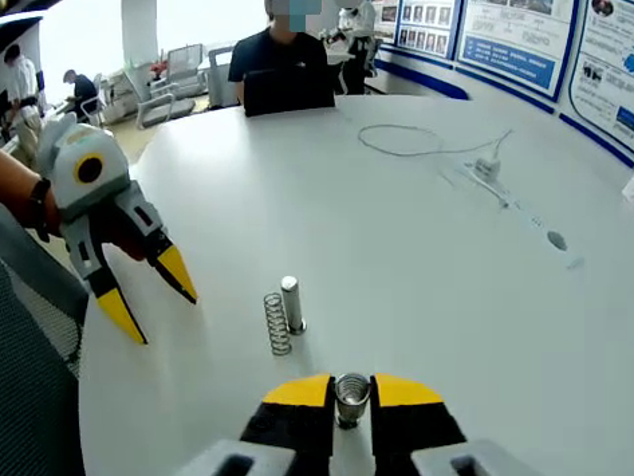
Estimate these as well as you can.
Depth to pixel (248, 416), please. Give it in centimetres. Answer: 16.5 centimeters.
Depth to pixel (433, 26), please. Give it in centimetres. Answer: 223.1 centimeters.
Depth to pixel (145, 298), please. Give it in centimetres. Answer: 23.8 centimeters.
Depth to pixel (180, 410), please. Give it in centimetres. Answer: 16.3 centimeters.
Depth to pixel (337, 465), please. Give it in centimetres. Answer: 13.8 centimeters.
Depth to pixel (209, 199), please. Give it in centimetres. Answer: 35.9 centimeters.
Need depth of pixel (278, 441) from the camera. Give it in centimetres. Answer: 5.8 centimeters.
